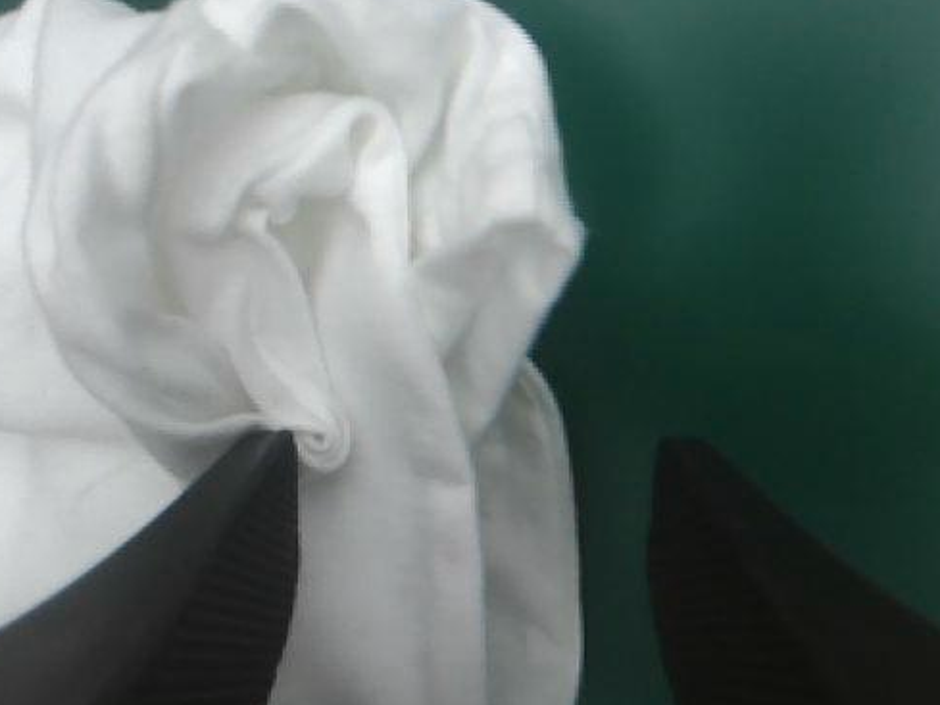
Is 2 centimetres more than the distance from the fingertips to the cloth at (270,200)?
Nope.
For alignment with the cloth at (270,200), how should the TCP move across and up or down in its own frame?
Left 2.5 centimetres and up 3.8 centimetres.
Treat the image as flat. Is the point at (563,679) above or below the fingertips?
Below.
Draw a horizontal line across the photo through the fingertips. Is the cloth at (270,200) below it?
Nope.
